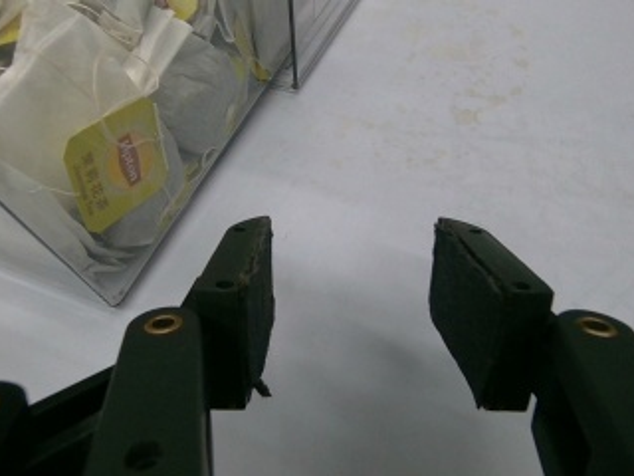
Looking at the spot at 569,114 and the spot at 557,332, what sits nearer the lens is the spot at 557,332.
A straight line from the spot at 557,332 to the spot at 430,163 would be 105mm long.
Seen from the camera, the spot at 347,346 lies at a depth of 122mm.
